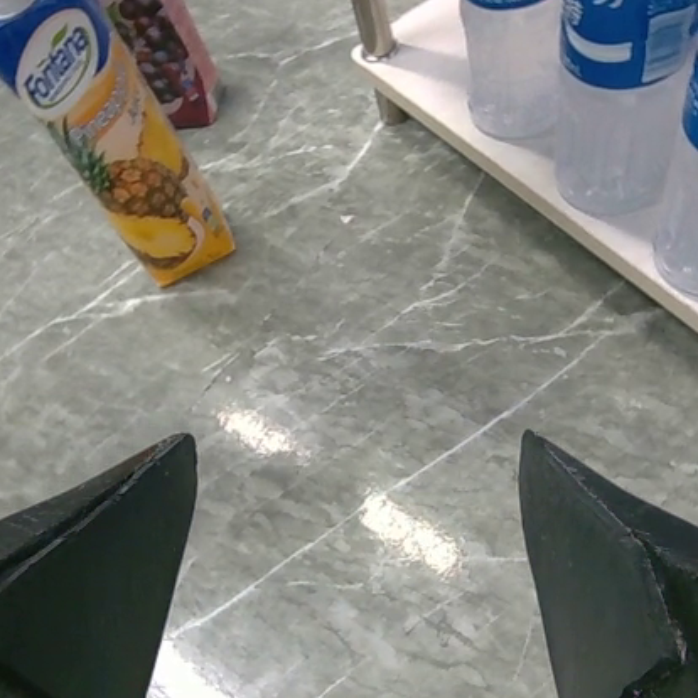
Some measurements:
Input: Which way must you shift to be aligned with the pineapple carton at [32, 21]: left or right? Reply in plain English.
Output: To bring the tool in line with the pineapple carton at [32, 21], nudge it left.
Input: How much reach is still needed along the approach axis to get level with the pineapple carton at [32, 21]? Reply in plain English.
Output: Depth-wise, along the approach, the pineapple carton at [32, 21] lies in front of the fingers by 28.4 cm.
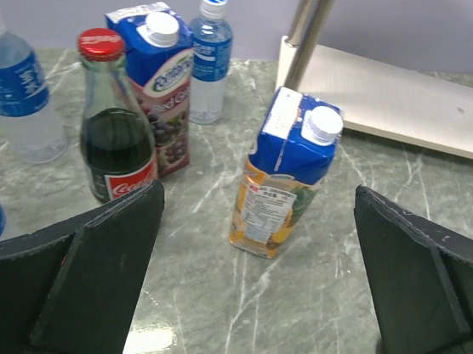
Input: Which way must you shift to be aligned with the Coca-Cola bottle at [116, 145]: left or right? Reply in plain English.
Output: To bring the tool in line with the Coca-Cola bottle at [116, 145], nudge it left.
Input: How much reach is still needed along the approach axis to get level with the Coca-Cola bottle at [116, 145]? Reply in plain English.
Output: Depth-wise, along the approach, the Coca-Cola bottle at [116, 145] lies in front of the fingers by 9.0 cm.
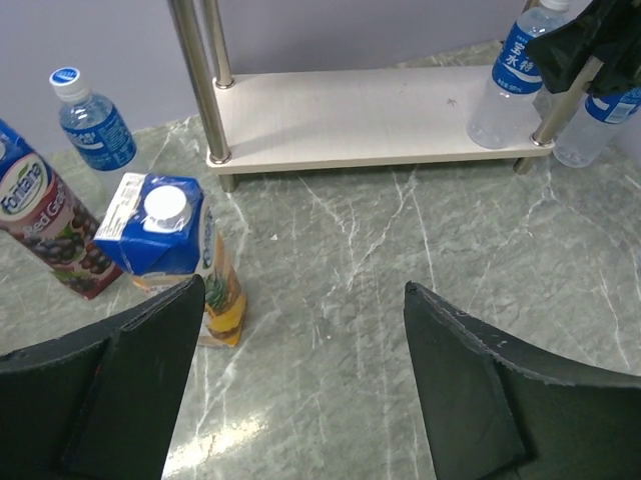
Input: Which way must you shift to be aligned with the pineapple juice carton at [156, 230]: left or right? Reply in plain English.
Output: To bring the tool in line with the pineapple juice carton at [156, 230], nudge it left.
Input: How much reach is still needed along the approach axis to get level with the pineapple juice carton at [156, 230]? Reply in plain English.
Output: Depth-wise, along the approach, the pineapple juice carton at [156, 230] lies in front of the fingers by 10.3 cm.
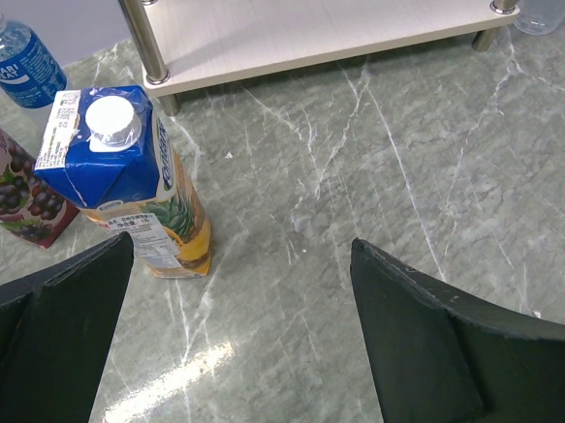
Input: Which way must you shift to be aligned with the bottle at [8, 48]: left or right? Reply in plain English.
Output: To bring the tool in line with the bottle at [8, 48], nudge it left.
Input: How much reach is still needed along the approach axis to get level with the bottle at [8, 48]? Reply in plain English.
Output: Depth-wise, along the approach, the bottle at [8, 48] lies in front of the fingers by 26.5 cm.
